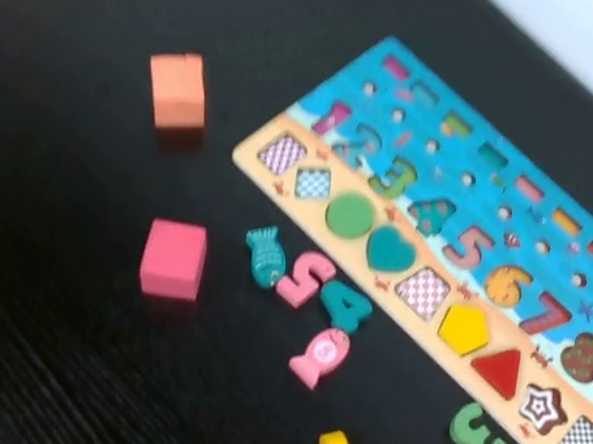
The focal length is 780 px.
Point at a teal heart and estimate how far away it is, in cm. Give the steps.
Pixel: (390, 254)
Edges: (366, 249), (415, 249)
Apparent size = 415 − 366 = 49 px
Physical size ≈ 3.6 cm
Distance from the camera = focal length × physical size / apparent size = 780 × 3.6 / 49 = 57.3 cm
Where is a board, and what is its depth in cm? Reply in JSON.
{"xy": [549, 320], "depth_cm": 57.2}
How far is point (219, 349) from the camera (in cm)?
50.6
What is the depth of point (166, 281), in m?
0.502
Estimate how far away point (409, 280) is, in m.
0.561
